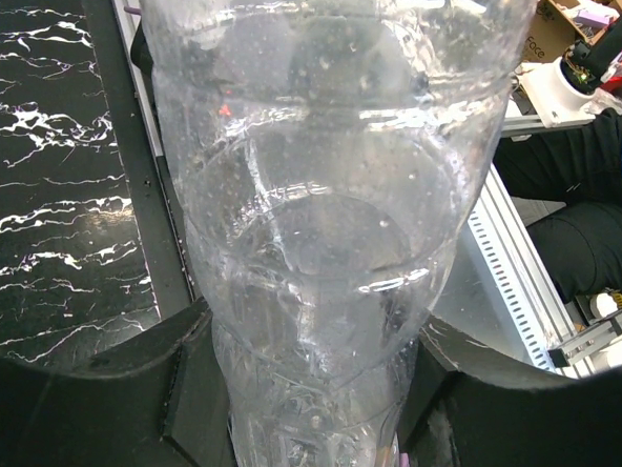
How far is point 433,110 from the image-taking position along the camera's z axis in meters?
0.072

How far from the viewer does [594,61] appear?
78.7 centimetres

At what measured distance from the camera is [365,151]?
0.074 metres

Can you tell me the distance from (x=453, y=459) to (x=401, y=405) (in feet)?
0.088

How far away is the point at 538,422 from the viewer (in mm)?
47

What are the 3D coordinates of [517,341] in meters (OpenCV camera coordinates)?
(0.330, 0.172, 0.640)

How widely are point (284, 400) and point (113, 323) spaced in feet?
1.406

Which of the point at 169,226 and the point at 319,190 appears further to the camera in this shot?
the point at 169,226

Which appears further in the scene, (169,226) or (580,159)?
(580,159)

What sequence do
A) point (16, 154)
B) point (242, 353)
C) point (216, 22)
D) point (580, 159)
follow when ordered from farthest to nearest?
point (580, 159)
point (16, 154)
point (242, 353)
point (216, 22)

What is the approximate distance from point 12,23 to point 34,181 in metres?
0.242

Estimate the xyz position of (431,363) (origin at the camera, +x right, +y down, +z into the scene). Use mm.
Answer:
(25, 27, 85)

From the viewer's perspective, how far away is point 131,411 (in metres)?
0.064

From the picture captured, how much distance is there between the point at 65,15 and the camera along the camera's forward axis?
1.939ft

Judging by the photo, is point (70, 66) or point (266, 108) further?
point (70, 66)

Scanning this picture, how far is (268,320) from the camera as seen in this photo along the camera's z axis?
87 mm

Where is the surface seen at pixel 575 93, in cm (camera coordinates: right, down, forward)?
(53.2, -28.2, 80.9)

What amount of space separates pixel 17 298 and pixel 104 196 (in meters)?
0.148

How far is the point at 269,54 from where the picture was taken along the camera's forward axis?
67 mm

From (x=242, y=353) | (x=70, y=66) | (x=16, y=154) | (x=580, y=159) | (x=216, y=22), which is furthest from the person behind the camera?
(x=580, y=159)

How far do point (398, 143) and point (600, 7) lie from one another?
3.001 metres

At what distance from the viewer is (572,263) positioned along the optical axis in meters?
0.773
